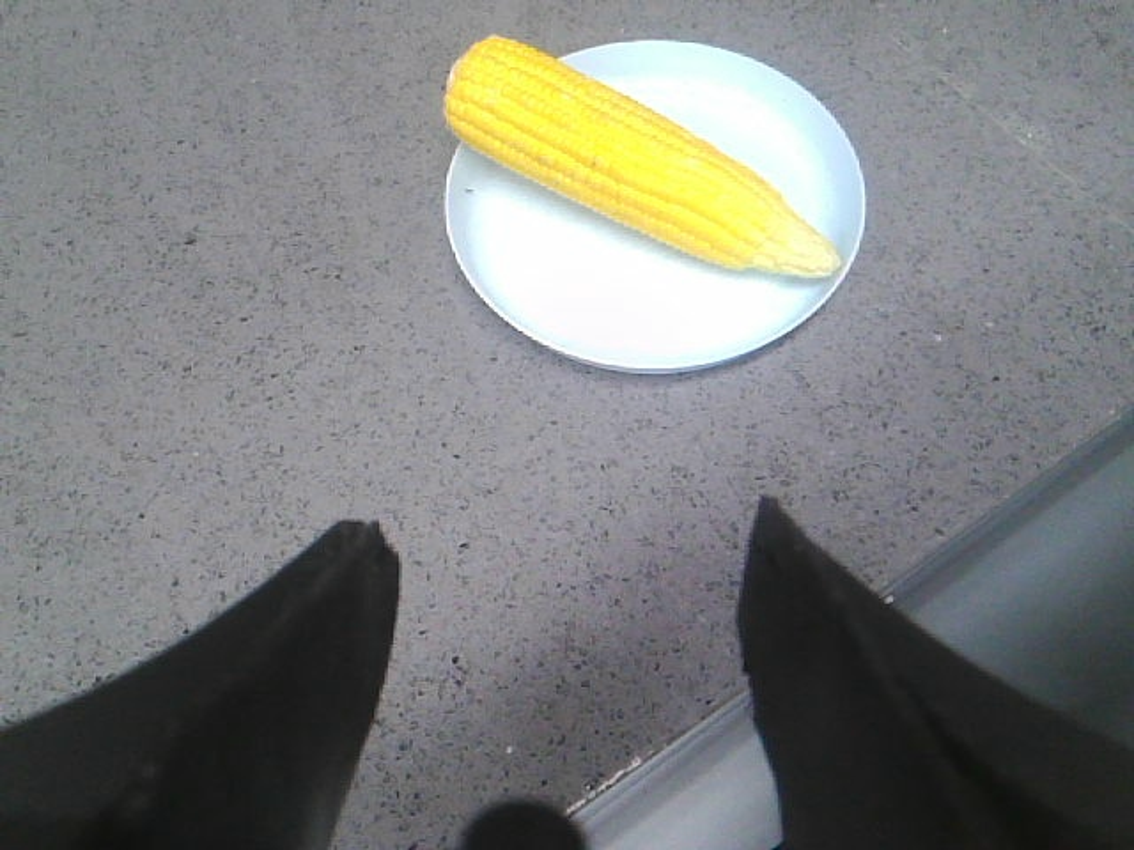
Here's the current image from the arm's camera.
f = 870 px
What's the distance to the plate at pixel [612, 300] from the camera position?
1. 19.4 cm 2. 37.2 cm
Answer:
2
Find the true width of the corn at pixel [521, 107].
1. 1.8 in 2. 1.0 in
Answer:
1
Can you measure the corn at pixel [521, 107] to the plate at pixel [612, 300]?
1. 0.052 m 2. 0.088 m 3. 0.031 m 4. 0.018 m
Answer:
2
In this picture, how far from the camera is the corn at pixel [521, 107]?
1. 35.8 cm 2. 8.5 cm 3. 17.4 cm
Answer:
1
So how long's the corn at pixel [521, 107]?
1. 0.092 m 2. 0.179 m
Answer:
2
